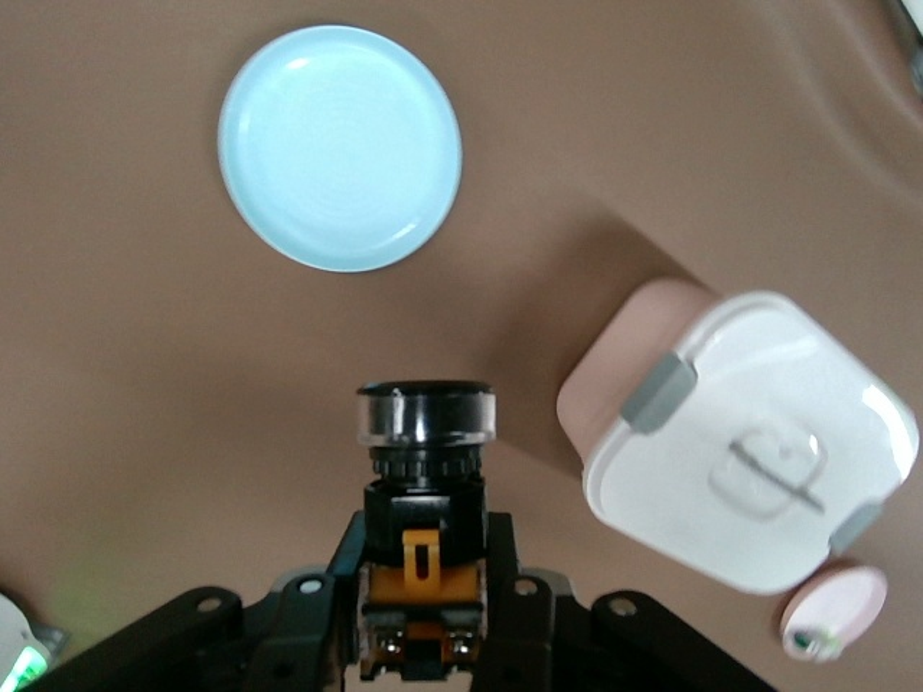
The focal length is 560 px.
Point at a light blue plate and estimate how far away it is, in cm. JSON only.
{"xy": [341, 140], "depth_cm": 44.9}
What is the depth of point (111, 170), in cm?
42.1
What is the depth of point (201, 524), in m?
0.56
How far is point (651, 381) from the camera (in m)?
0.44
